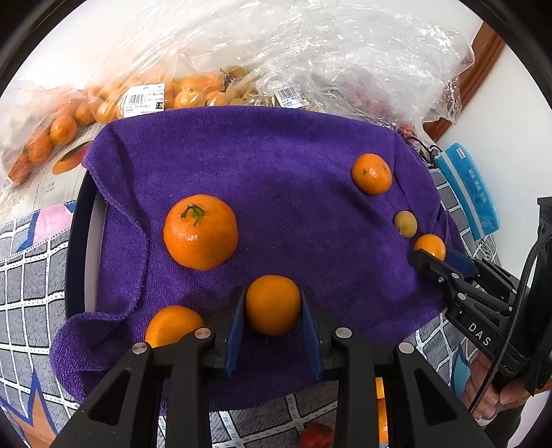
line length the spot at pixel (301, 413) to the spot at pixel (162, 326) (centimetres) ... 10.3
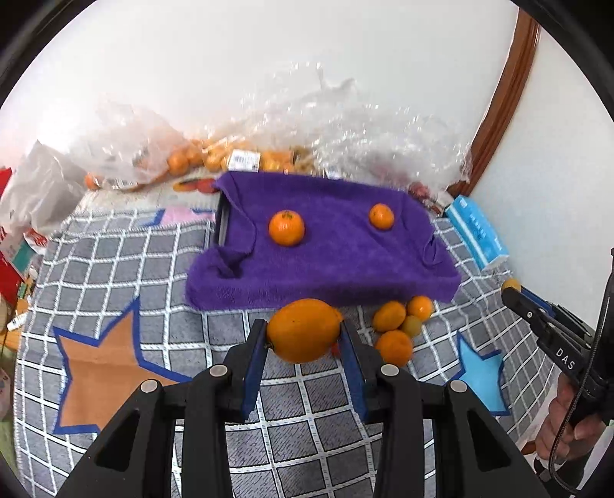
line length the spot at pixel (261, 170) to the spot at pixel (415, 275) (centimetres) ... 29.6
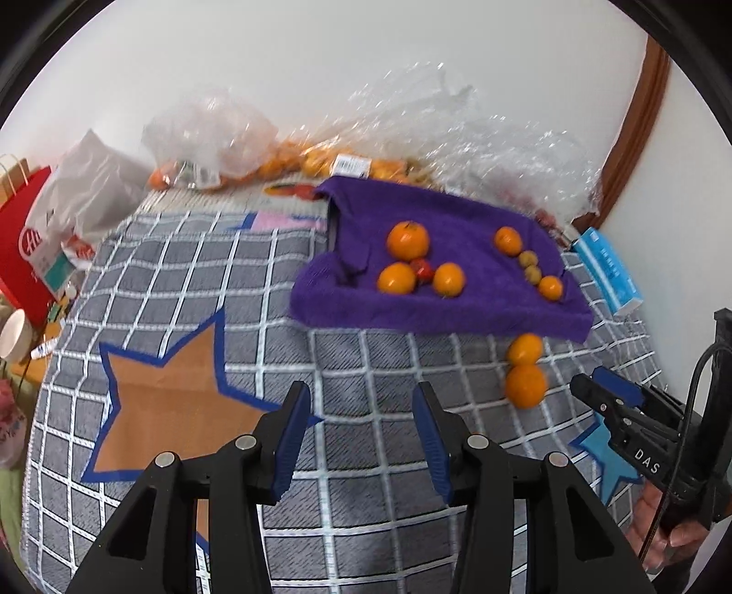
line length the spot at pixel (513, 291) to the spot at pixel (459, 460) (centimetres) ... 28.9
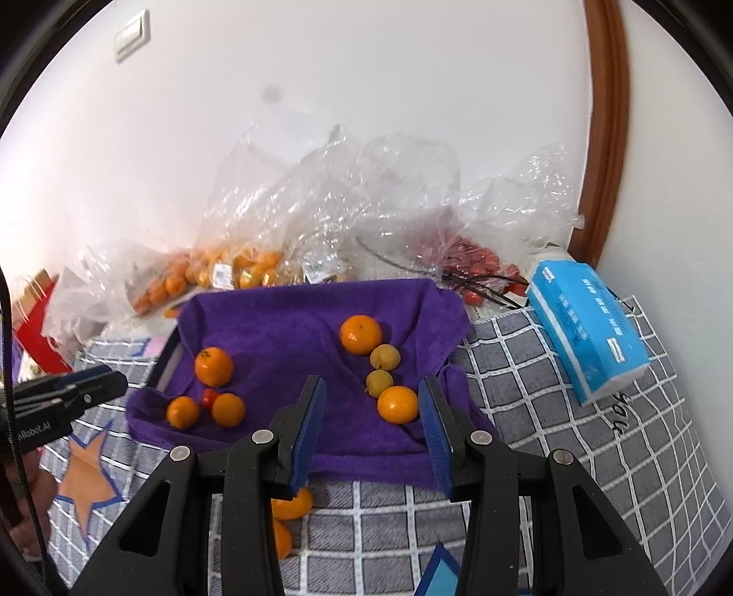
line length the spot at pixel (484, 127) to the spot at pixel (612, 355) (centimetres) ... 35.9
